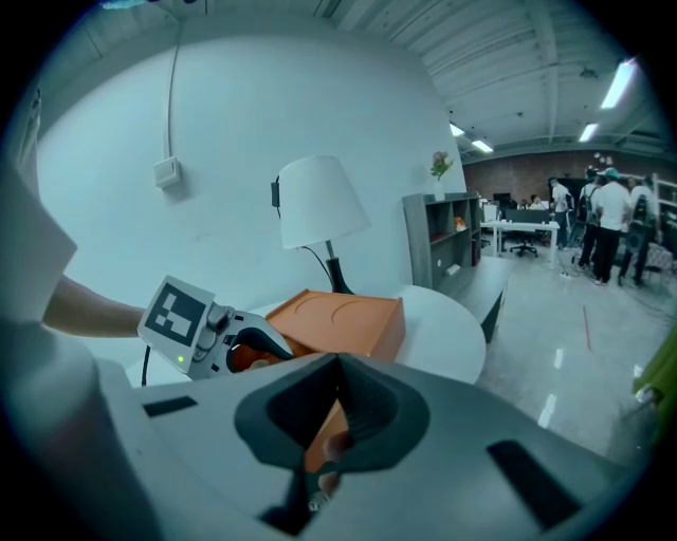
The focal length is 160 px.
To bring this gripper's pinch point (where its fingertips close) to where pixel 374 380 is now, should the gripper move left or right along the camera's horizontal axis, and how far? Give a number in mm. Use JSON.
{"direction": "right", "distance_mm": 23}

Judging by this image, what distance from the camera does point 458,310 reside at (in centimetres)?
28.9

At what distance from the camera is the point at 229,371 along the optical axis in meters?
0.15

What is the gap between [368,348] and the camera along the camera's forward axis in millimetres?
186

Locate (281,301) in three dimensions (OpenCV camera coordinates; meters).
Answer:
(-0.237, 0.121, 0.614)

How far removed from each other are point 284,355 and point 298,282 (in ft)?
1.44

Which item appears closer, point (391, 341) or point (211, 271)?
point (391, 341)

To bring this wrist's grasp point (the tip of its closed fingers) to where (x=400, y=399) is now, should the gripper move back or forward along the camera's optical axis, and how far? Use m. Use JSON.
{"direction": "back", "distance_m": 0.058}

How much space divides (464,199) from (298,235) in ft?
4.12

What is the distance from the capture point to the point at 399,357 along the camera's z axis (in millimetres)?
233

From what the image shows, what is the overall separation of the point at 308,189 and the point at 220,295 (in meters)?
0.51

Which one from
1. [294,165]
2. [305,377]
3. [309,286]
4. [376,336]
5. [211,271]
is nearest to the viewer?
[305,377]

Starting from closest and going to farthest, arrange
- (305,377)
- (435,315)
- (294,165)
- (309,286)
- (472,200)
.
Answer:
1. (305,377)
2. (294,165)
3. (435,315)
4. (309,286)
5. (472,200)

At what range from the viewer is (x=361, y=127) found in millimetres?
630

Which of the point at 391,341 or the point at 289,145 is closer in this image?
the point at 391,341

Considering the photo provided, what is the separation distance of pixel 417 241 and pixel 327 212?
709mm

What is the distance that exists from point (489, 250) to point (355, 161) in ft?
13.16

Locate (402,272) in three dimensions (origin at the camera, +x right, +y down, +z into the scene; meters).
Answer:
(0.359, 0.002, 0.893)

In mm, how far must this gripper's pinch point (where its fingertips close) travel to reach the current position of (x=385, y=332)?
122

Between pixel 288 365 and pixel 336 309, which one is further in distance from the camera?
pixel 336 309

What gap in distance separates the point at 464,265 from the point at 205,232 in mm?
1637

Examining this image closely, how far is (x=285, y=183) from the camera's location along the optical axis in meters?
0.29

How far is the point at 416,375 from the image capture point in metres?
0.07

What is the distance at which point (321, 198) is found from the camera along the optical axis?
276 mm

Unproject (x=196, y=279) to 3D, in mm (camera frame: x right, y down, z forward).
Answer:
(-520, 28, 458)

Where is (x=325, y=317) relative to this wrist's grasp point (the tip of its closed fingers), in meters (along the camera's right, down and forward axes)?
(-0.021, 0.029, 0.171)

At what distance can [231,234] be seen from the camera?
494mm
